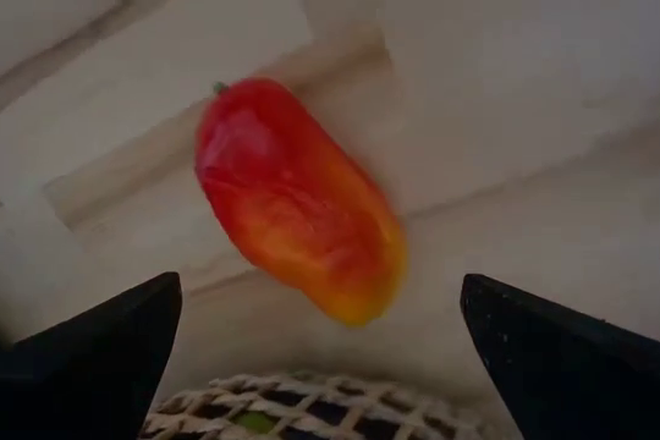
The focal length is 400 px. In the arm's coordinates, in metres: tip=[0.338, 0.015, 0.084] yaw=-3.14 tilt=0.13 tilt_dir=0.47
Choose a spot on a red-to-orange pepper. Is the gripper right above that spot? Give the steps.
Red-to-orange pepper: at (302, 209)
Going straight down, the gripper lands at: (330, 225)
Gap right in the image ≈ -0.011 m
Gap up in the image ≈ 0.006 m
Image right, in the arm's axes = (cos(yaw), sin(yaw)) = (cos(-3.14), sin(-3.14)) = (-1.000, -0.002)
Image up, in the arm's axes = (-sin(yaw), cos(yaw)) = (0.002, -1.000)
Move = gap right * image right + gap up * image up = -0.011 * (-1.000, -0.002) + 0.006 * (0.002, -1.000) = (0.011, -0.006) m
Target = tip + move = (0.338, 0.015) + (0.011, -0.006) = (0.349, 0.009) m
Length of the move = sqrt(0.011^2 + (-0.006)^2) = 0.013 m
Lined up (within 0.02 m)? 0.013 < 0.02, so yes
